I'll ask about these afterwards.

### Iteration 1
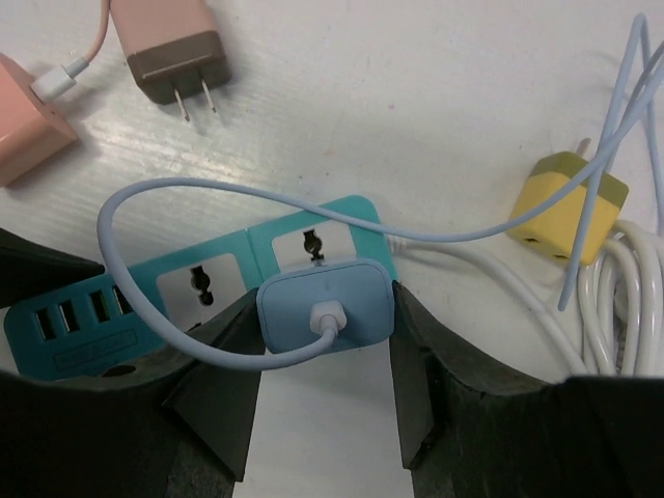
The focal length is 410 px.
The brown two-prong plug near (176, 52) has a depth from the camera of 163 mm.

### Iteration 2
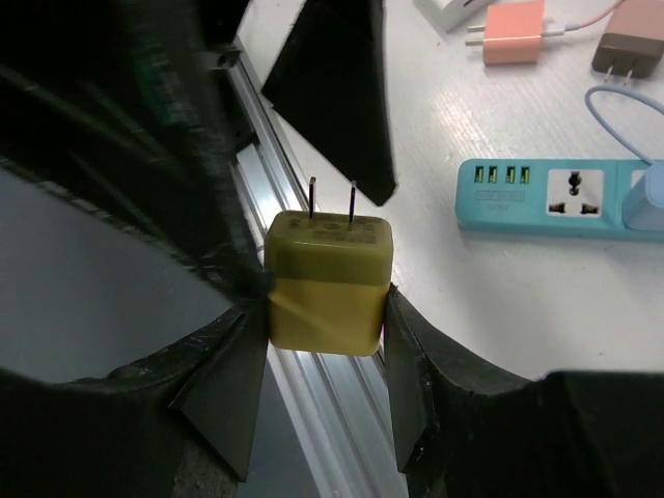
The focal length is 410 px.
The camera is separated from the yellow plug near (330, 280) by 129 mm.
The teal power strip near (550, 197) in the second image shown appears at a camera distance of 279 mm.
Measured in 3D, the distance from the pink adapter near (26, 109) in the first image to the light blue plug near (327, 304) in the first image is 141 mm.

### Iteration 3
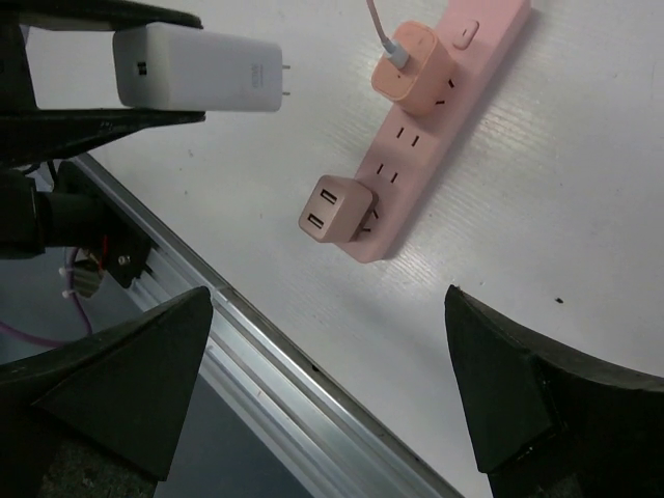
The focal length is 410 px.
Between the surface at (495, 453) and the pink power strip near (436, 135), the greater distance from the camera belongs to the pink power strip near (436, 135).
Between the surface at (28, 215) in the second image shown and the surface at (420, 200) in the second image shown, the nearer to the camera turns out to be the surface at (420, 200) in the second image shown.
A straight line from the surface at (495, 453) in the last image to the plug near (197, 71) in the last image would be 167 mm long.
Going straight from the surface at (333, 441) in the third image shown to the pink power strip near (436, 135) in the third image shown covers 259 mm.
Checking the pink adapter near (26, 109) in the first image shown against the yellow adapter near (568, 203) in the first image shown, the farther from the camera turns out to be the yellow adapter.
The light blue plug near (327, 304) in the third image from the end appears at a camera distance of 126 mm.
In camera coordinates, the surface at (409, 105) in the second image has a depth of 362 mm.
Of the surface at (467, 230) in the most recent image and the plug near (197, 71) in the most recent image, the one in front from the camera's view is the plug near (197, 71) in the most recent image.
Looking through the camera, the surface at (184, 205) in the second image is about 98 mm away.
